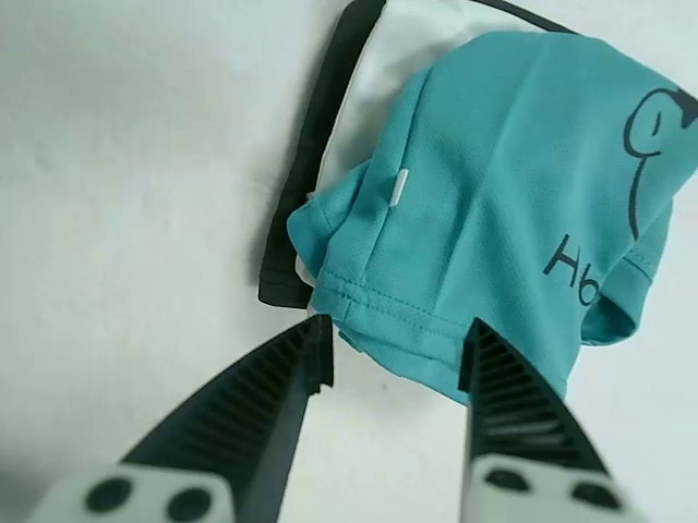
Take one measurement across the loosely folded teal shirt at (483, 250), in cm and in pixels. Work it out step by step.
Actual span ≈ 15.6 cm
Endpoints: (382, 364), (646, 67)
Span in pixels = √((646 − 382)² + (364 − 67)²) = 397 px
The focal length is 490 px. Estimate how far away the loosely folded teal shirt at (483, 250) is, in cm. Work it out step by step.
Depth = focal length × actual span / span in pixels = 490 × 15.6 / 397 = 19.3 cm
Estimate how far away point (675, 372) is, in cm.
30.0
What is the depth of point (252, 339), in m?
0.26
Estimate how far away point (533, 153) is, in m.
0.19
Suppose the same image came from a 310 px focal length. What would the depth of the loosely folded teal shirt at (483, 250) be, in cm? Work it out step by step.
Depth = focal length × actual span / span in pixels = 310 × 15.6 / 397 = 12.2 cm
